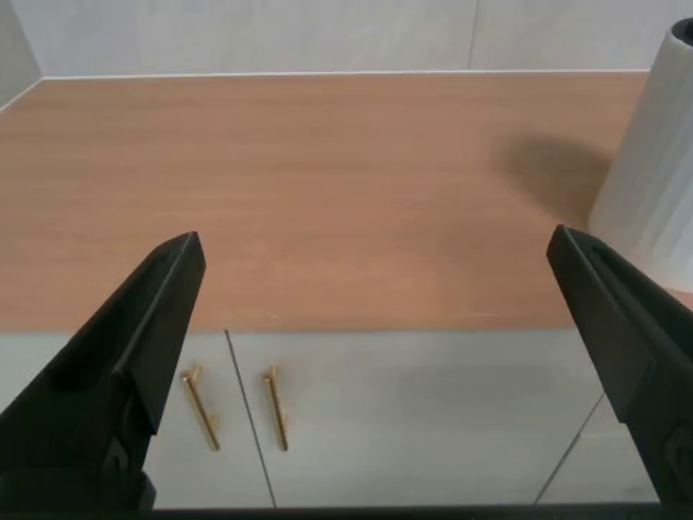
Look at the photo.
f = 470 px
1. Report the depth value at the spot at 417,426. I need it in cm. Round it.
about 57 cm
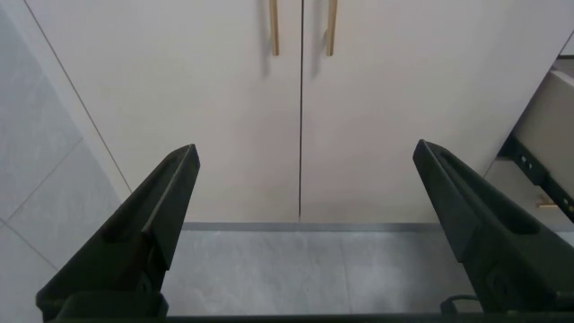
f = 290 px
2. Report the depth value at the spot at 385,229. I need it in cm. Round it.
about 90 cm
